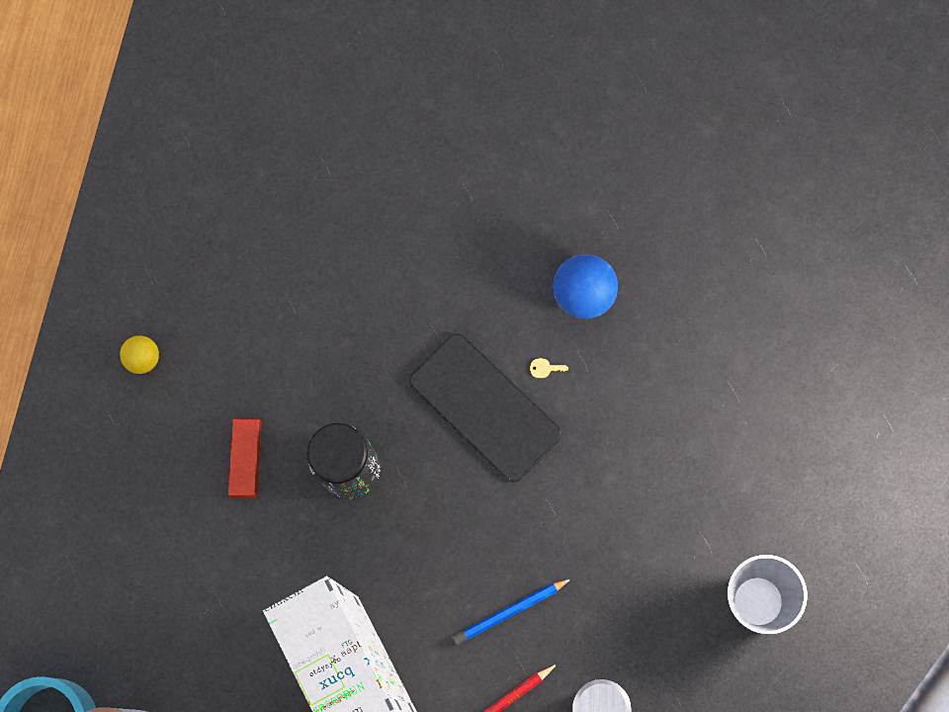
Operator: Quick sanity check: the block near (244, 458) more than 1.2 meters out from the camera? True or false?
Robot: true
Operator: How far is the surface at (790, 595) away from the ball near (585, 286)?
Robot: about 0.37 meters
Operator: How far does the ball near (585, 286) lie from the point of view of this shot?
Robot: about 1.65 meters
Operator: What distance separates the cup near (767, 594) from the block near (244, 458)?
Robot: about 0.55 meters
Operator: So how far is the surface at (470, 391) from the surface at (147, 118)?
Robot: about 0.47 meters
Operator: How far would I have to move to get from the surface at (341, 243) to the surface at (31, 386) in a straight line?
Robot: about 0.36 meters
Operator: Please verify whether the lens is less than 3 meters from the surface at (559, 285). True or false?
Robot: true
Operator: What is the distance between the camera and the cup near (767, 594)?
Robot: about 1.63 meters
